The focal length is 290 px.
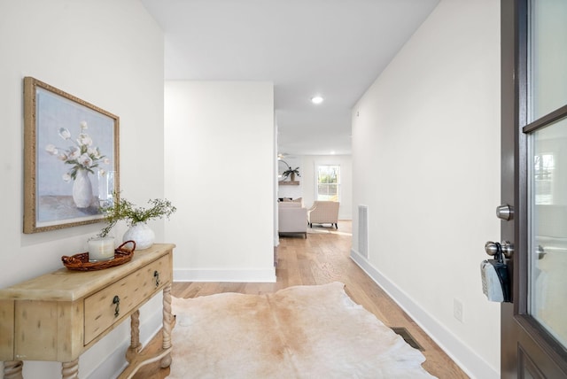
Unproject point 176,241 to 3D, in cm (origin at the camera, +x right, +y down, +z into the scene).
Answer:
(-128, 62, 346)

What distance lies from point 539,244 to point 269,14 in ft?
7.12

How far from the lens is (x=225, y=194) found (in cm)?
347

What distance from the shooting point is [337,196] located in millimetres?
11070

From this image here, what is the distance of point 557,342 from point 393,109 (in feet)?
8.48

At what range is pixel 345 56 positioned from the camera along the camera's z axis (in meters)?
2.85

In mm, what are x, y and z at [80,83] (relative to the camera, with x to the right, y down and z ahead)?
(-998, -520, 1413)

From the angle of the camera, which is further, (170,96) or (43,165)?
(170,96)

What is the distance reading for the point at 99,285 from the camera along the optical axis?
104 cm

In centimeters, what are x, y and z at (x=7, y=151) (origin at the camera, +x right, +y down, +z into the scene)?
(-98, -13, 103)

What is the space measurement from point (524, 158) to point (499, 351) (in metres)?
1.22

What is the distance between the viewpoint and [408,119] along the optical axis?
258 cm

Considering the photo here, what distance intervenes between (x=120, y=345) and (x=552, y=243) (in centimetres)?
212

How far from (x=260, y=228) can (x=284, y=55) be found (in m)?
1.92

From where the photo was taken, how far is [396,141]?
9.34 ft

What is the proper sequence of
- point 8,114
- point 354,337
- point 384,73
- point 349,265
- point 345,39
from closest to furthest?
point 8,114, point 354,337, point 345,39, point 384,73, point 349,265

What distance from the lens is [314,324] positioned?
90.0 inches

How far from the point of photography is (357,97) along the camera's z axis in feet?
13.6

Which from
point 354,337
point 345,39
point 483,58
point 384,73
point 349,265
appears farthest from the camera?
point 349,265

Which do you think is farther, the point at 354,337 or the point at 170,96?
the point at 170,96

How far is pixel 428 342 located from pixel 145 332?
2.01 m

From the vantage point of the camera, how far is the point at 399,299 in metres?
2.71

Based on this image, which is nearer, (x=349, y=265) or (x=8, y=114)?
(x=8, y=114)
